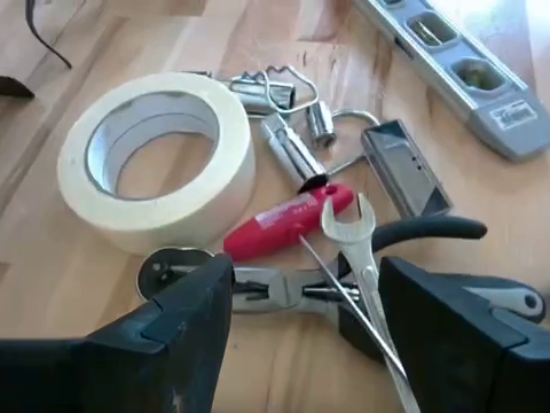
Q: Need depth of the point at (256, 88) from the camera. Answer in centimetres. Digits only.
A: 26.1
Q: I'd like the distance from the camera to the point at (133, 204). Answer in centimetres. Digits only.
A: 20.2
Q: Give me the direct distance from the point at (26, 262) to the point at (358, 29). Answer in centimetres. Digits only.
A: 30.6
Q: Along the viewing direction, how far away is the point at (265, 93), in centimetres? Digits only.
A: 25.6
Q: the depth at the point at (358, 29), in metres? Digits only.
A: 0.312
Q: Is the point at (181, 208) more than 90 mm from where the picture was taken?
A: Yep
